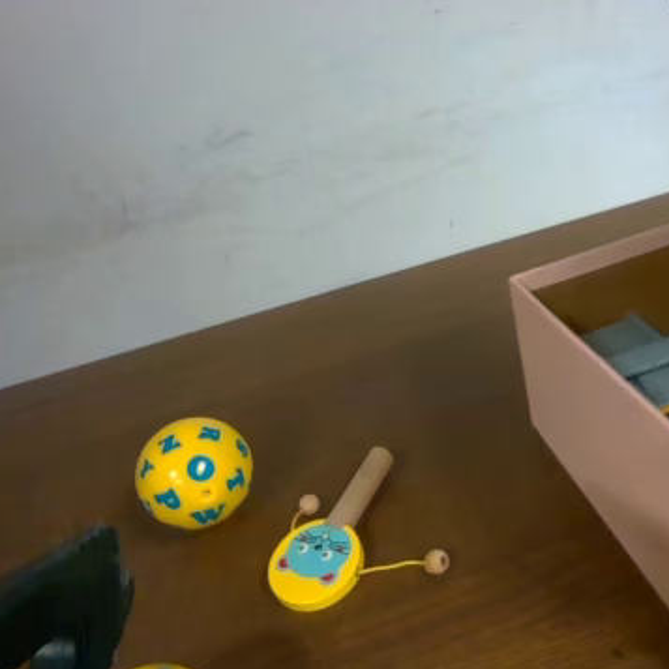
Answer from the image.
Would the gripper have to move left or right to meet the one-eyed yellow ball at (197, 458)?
Left
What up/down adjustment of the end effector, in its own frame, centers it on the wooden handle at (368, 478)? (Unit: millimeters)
Down: 154 mm
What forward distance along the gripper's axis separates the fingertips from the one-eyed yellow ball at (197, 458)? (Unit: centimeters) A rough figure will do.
Roughly 20 cm
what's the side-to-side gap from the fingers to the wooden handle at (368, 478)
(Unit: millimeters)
Left: 30 mm
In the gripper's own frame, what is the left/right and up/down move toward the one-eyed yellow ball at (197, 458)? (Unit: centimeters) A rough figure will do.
Left: 12 cm, down: 13 cm
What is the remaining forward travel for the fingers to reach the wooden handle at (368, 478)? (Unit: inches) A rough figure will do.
Roughly 8 in
